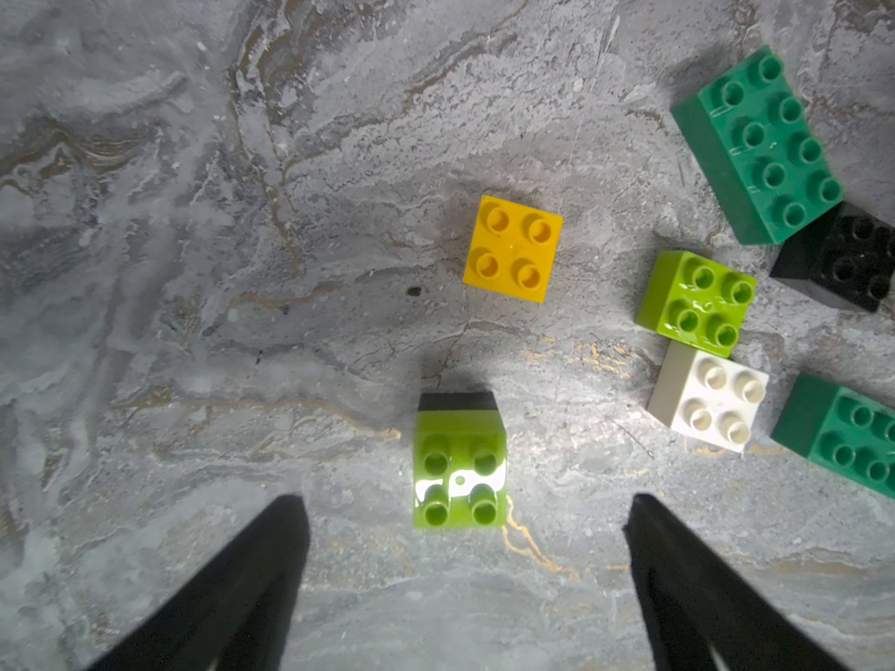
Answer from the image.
Would rotating the camera to the right push the black brick at (843, 256) further from the centre of view? Return JSON. -> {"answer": "no"}
If this photo were mirrored left-to-right, would the black brick at (843, 256) then appear to the right of the white brick at (708, 396)? Return JSON. -> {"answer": "no"}
Reading this image like a line of Arabic text, which would you reach first, the lone yellow brick at (514, 248) or the lime brick at (695, 302)? Return JSON. -> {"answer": "the lime brick"}
Scanning the camera image from right to left, does the white brick at (708, 396) show up earlier than the gripper? Return JSON. -> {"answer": "yes"}
Which of the gripper's sides, left or right, faces away from the lime brick at (695, 302) from the wrist camera's view? Return JSON. -> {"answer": "left"}
